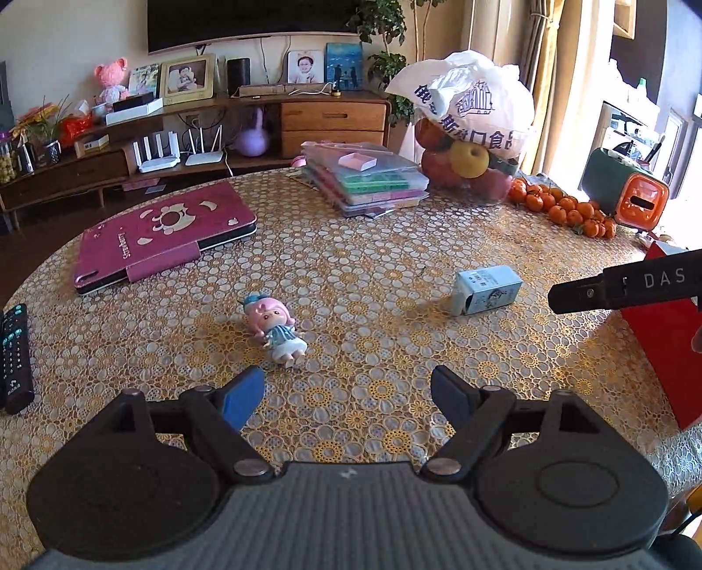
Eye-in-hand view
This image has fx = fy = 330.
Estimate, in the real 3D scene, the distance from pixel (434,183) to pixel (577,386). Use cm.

They're about 40.8 centimeters apart.

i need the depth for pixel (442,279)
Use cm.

Estimated at 35.7 centimeters.

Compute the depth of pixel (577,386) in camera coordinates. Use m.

It's about 0.247 meters away.

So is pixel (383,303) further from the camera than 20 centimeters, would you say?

yes

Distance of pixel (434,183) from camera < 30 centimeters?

no

